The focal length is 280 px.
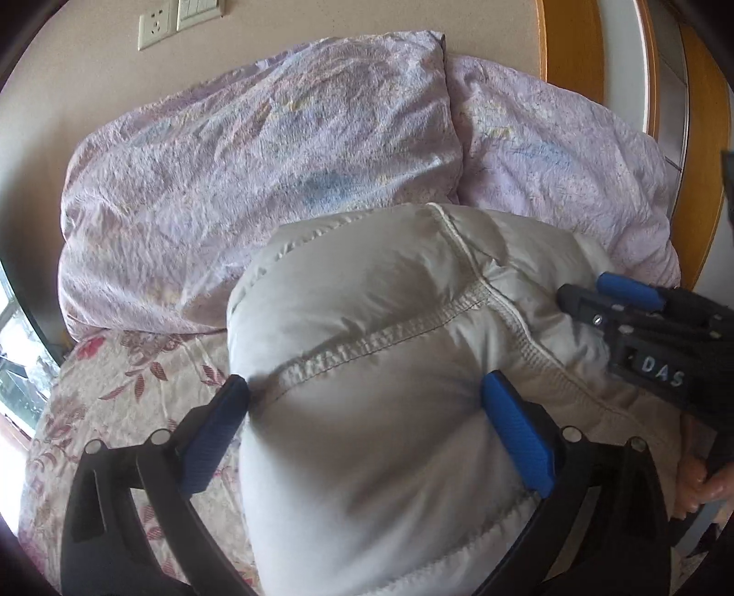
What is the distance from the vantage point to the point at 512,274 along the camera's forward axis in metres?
0.138

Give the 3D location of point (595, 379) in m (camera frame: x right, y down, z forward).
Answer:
(0.122, 0.043, 0.108)

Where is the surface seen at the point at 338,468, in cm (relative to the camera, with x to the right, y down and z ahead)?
(-0.9, 5.8, 8.3)

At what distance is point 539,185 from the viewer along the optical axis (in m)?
0.269

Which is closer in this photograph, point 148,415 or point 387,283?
point 387,283

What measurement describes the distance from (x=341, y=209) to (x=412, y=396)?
200mm

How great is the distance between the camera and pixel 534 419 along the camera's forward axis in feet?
0.247

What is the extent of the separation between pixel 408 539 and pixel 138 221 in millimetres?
393

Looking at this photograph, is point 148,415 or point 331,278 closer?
point 331,278

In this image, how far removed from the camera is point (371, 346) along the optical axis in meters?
0.111

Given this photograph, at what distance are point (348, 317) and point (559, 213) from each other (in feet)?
1.010

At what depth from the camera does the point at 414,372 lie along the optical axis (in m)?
0.106

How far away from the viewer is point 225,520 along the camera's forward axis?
0.140 metres

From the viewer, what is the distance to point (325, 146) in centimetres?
24.2

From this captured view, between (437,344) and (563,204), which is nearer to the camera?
(437,344)

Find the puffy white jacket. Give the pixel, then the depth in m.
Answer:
(376, 376), 0.103 m

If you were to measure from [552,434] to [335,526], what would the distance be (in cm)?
7.6

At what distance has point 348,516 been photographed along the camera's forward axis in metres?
0.072
